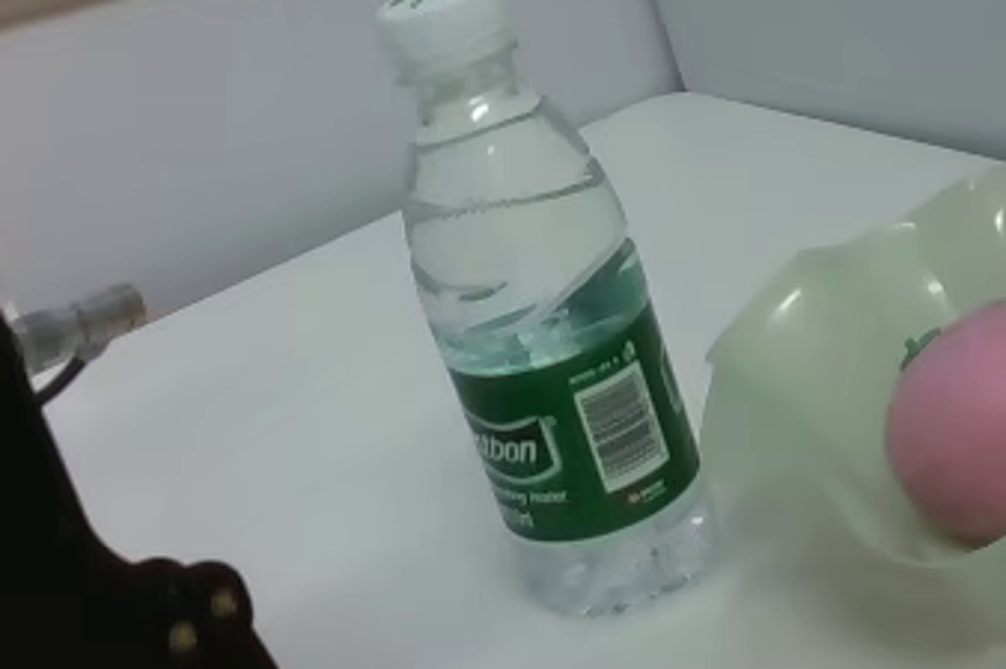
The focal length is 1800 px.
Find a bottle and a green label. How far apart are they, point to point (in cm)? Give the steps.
Bottle: at (531, 280), depth ≈ 46.3 cm
Green label: at (584, 441), depth ≈ 47.6 cm
Gap across the image ≈ 4.4 cm
Depth gap = 47.6 - 46.3 = 1.3 cm
Straight-line distance = √(gap across the image² + depth gap²) = √(4.4² + 1.3²) = 4.6 cm
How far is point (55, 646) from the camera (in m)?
0.31
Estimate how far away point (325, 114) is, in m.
0.88
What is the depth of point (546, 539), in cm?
49.3
